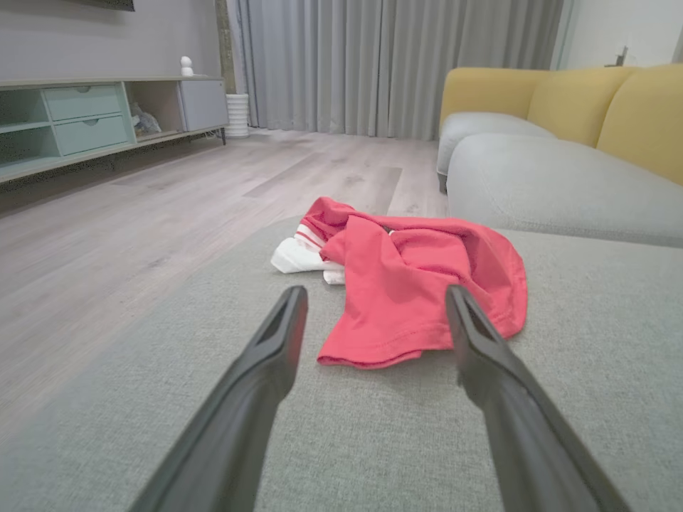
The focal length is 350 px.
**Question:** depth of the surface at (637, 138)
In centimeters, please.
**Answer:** About 110.6 centimeters.

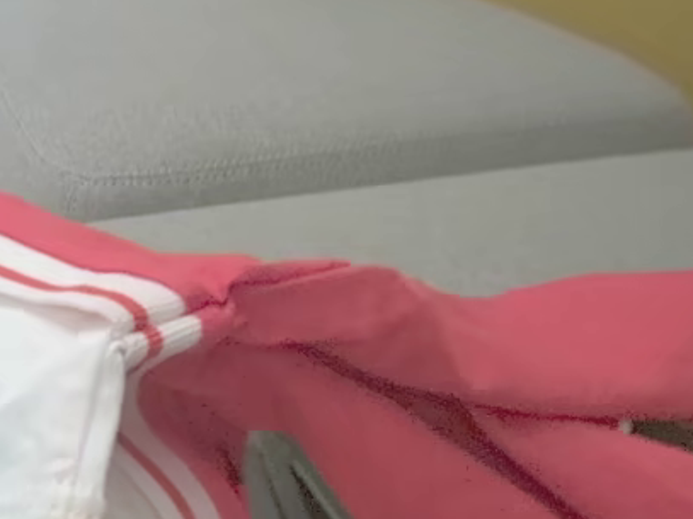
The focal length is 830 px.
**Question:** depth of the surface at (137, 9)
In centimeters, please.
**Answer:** About 81.4 centimeters.

